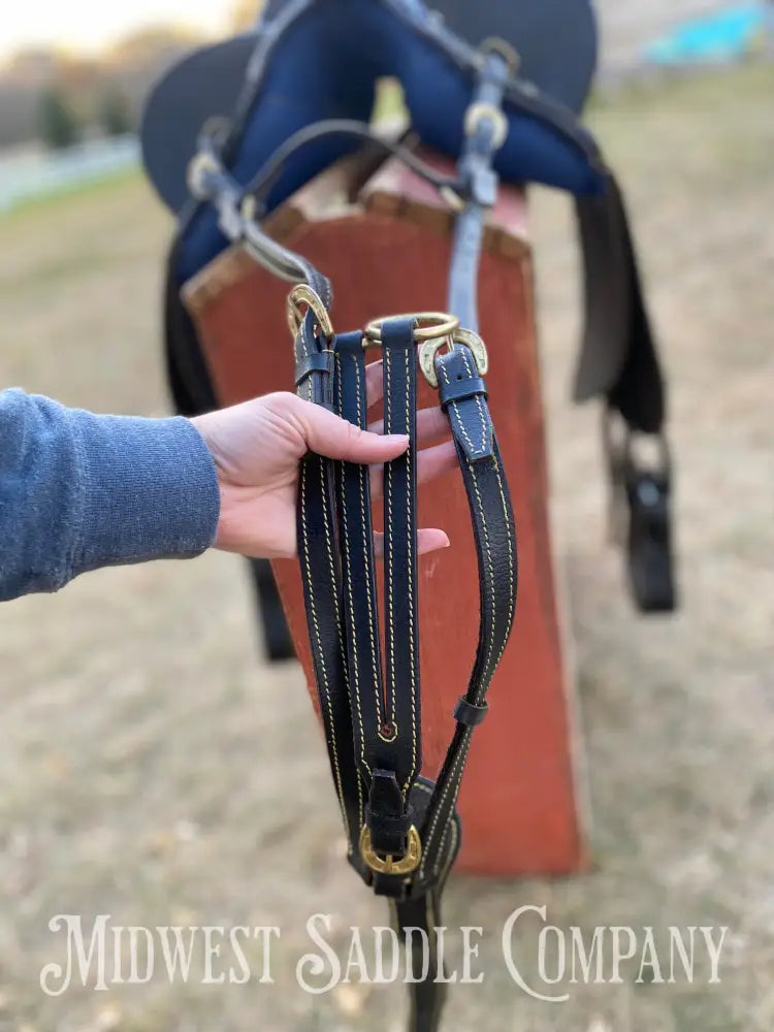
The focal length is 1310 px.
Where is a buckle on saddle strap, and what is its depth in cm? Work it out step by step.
Pixel: (389, 858)
Opposite edges: (360, 852), (421, 856)
Size in the image = √((421 − 360)² + (856 − 852)²) = 61 px
Actual size ≈ 4.0 cm
Depth = focal length × actual size ÷ size in the image = 1310 × 4.0 ÷ 61 = 85.9 cm
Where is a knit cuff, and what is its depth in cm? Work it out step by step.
Pixel: (142, 490)
Opposite edges: (128, 416), (155, 558)
Size in the image = √((155 − 128)² + (558 − 416)²) = 145 px
Actual size ≈ 9.5 cm
Depth = focal length × actual size ÷ size in the image = 1310 × 9.5 ÷ 145 = 85.8 cm
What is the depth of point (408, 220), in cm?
115.4
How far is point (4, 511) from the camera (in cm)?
81.6
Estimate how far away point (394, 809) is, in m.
0.83
